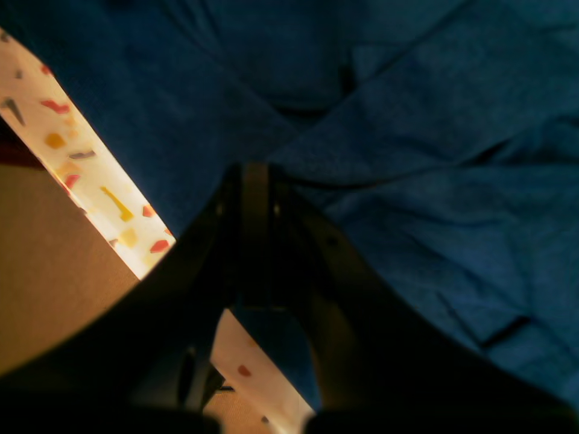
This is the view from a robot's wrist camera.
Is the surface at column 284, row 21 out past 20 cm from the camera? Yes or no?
no
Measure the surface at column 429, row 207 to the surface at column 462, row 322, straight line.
5.8 cm
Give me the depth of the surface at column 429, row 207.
16.4 cm
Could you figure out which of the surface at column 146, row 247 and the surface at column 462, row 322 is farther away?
the surface at column 146, row 247
